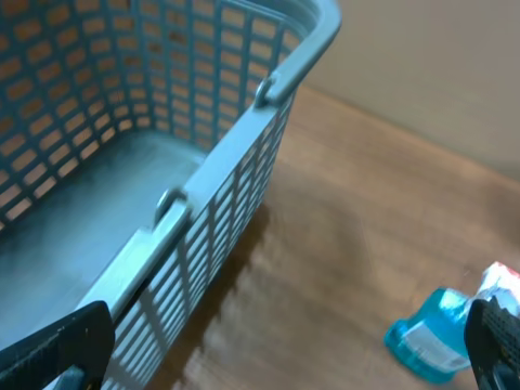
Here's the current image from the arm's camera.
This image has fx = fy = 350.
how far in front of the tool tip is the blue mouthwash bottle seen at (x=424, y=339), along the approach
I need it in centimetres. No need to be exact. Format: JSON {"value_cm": 18}
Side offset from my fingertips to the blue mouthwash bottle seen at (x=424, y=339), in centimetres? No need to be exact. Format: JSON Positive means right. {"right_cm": 13}
